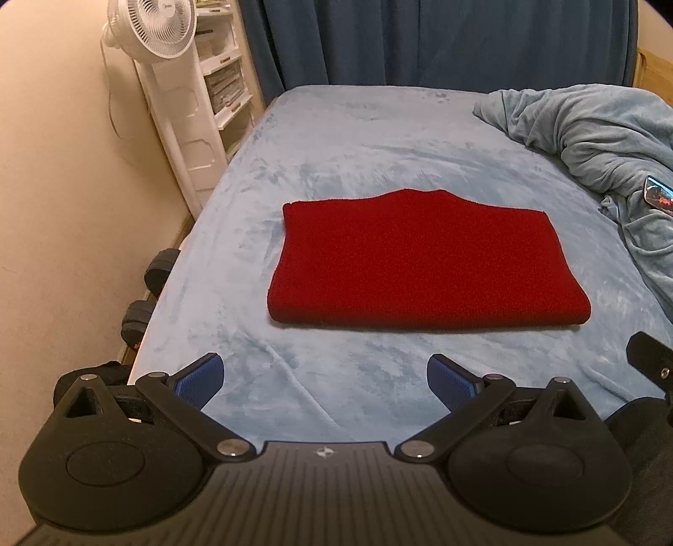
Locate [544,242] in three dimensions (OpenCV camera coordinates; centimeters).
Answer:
(40.3, -7.6, 48.1)

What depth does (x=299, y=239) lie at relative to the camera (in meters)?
0.523

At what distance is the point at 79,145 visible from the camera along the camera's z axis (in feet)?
2.078

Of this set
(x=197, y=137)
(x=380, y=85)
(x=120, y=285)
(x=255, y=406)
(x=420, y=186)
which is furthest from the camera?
(x=380, y=85)

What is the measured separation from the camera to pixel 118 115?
0.772 m

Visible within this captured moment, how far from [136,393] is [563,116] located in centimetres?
105.4

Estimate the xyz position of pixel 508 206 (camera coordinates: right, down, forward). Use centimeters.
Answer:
(40.9, -17.7, 61.2)

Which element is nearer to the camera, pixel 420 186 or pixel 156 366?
pixel 156 366

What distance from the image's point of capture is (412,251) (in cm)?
49.5

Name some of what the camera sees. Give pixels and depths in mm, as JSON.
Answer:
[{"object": "light blue bed", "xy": [358, 139], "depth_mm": 863}, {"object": "red knitted garment", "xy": [425, 261], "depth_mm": 480}]

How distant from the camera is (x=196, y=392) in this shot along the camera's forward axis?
10.9 cm

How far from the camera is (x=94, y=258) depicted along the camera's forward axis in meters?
0.757

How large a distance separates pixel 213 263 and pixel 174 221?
0.824m

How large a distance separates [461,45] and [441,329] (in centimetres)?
138.9

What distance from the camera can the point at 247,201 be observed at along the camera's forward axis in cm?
67.2

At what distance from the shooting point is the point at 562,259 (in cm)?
44.6

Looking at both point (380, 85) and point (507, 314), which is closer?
point (507, 314)

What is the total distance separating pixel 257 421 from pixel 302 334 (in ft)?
0.456
